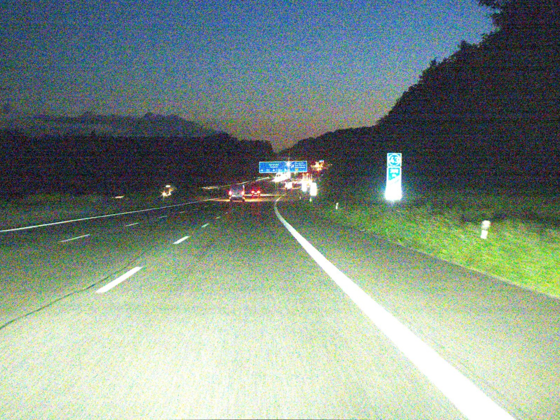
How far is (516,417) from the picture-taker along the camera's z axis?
846 cm

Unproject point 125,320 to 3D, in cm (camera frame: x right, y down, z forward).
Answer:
(-189, 134, 1463)

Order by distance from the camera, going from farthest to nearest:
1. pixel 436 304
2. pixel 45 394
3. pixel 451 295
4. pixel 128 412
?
1. pixel 451 295
2. pixel 436 304
3. pixel 45 394
4. pixel 128 412

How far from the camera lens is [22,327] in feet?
45.2

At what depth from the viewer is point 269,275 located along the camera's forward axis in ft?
76.0

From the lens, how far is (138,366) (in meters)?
10.7

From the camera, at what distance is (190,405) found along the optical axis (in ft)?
28.8

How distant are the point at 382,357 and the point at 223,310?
4.86 metres

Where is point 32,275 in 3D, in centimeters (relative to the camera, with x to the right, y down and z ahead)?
(-461, 122, 2229)

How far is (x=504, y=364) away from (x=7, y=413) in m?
4.85

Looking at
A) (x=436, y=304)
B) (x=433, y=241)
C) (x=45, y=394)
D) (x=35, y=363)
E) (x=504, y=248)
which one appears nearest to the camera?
(x=45, y=394)

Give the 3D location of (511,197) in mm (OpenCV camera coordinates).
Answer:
(8059, -436, 41827)

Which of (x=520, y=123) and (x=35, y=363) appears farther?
(x=520, y=123)

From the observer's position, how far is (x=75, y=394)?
9207 millimetres

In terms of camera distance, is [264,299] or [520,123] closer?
[264,299]

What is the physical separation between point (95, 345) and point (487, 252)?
48.1 ft

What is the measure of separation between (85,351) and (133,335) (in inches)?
57.2

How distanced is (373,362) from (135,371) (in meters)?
2.25

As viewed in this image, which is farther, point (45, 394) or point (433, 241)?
point (433, 241)

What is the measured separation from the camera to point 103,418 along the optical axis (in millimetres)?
8205

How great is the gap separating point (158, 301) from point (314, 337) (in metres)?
4.80

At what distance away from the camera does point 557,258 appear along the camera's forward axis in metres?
20.1

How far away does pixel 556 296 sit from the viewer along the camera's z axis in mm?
18379
